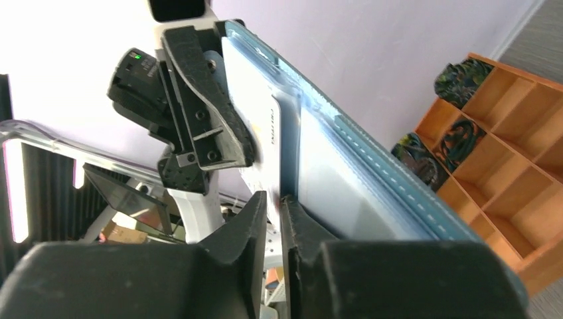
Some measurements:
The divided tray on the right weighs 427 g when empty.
> Is the spot at (529,147) in front of the point at (255,113), as seen from the camera?
No
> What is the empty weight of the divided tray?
The divided tray weighs 427 g when empty.
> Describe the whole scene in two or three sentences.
Dark gripper fingers reach in from the bottom edge, close to a pale, flat object with a bluish edge. A black and white robot arm comes in from the left, and an orange-brown divided tray sits on the right. Some of the tray's compartments hold dark, tangled items, while others look empty.
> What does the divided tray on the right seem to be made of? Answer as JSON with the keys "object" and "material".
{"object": "divided tray", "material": "wood"}
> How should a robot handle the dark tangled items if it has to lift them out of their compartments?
Grip them gently and lift slowly so loose strands don't snag on anything nearby.
> So how far away from us is the spot at (320,73) in this picture, in centimetres? Reply in plain English.
62.8 centimetres.
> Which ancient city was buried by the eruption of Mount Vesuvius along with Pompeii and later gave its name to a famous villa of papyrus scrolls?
Herculaneum
